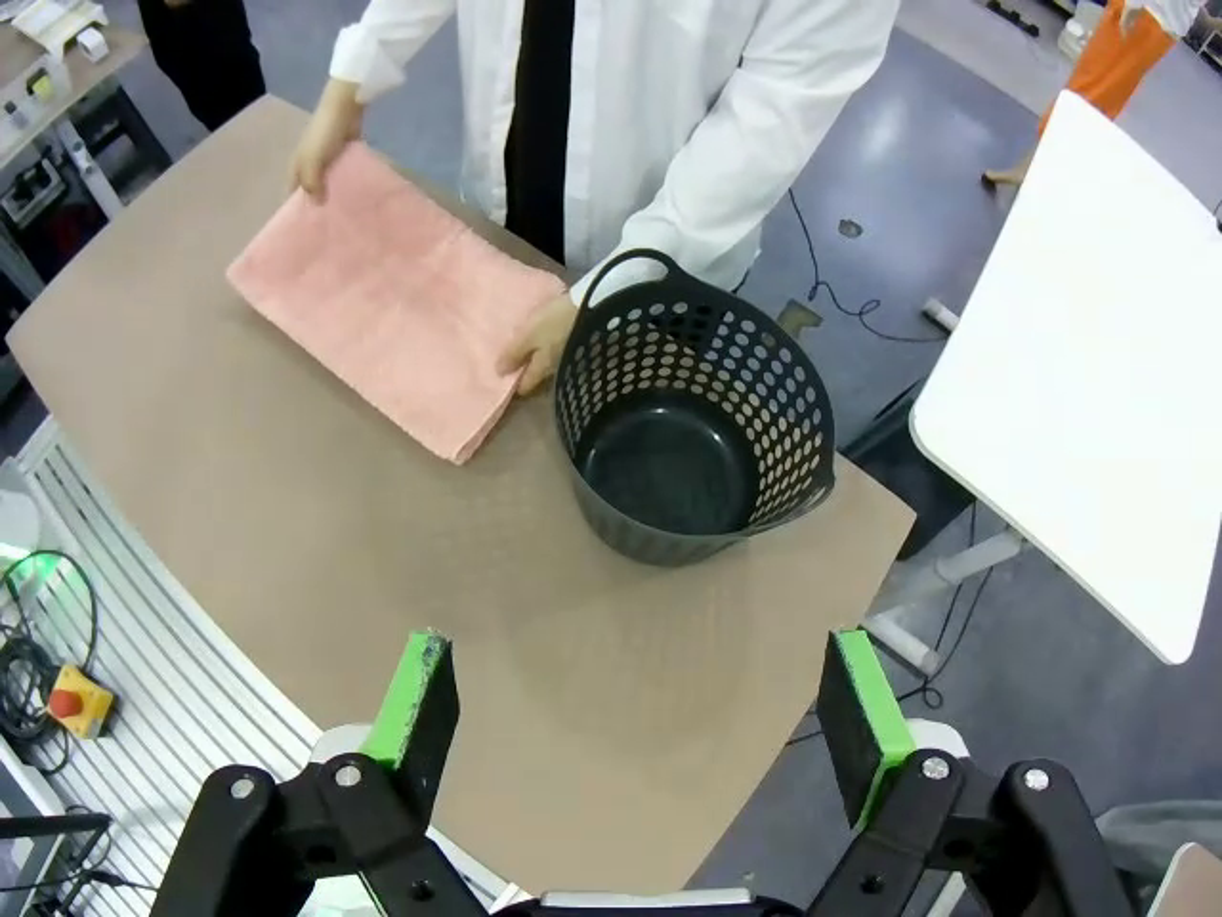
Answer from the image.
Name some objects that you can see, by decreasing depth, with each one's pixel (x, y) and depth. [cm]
white table: [1077, 386], 88.7 cm
black plastic basket: [692, 426], 78.4 cm
white table: [193, 703], 74.8 cm

